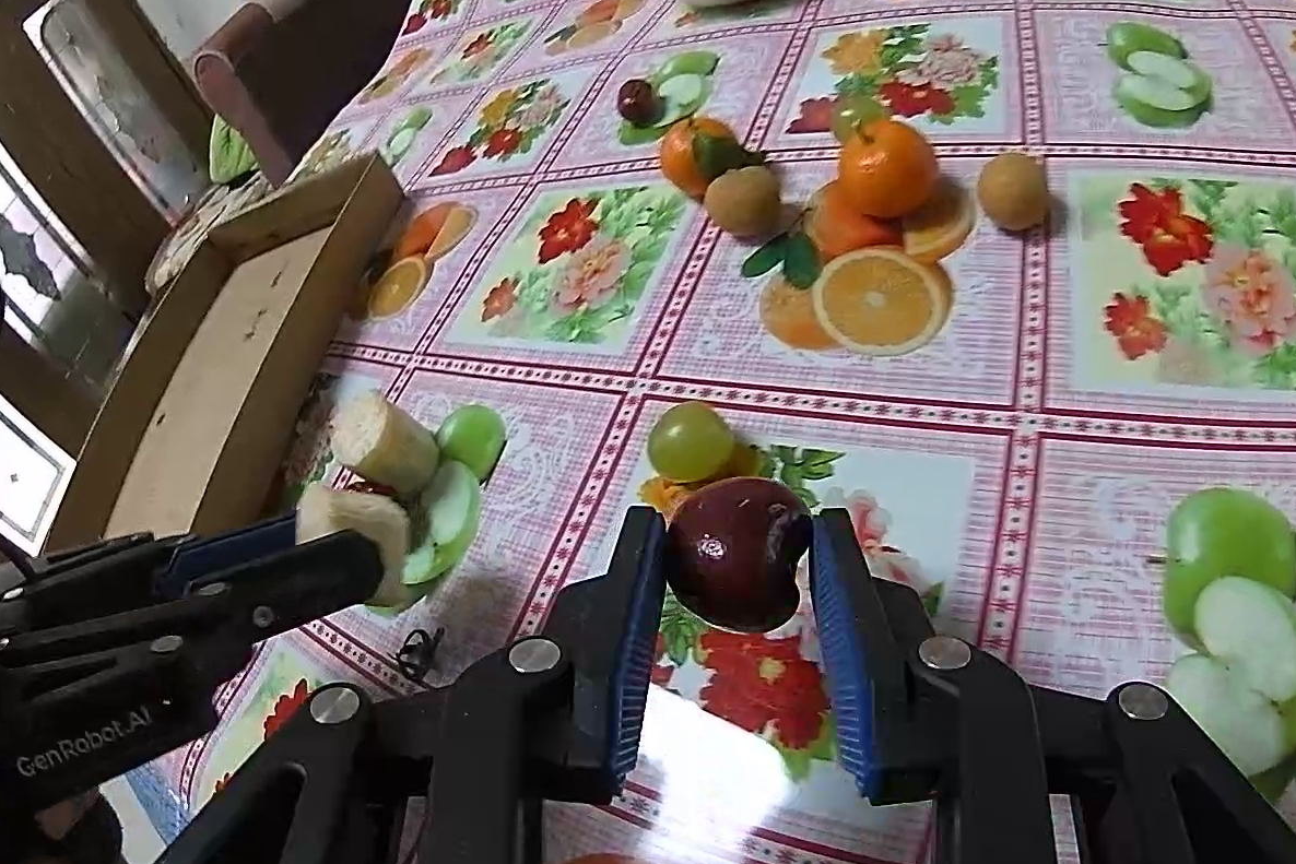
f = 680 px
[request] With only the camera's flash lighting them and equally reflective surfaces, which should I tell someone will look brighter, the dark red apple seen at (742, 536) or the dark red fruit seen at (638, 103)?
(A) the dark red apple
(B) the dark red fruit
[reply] A
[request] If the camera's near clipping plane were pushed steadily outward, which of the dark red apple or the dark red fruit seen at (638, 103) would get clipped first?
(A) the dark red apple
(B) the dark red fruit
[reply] A
